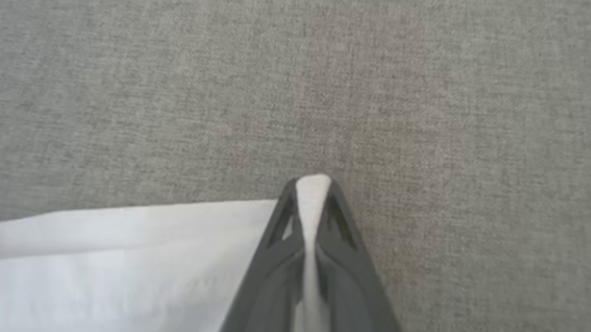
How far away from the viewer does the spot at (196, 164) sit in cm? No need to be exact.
Roughly 10 centimetres from the viewpoint.
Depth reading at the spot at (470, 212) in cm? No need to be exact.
The camera is 9 centimetres from the spot at (470, 212).
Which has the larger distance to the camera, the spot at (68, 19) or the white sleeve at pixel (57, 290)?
The spot at (68, 19) is further.
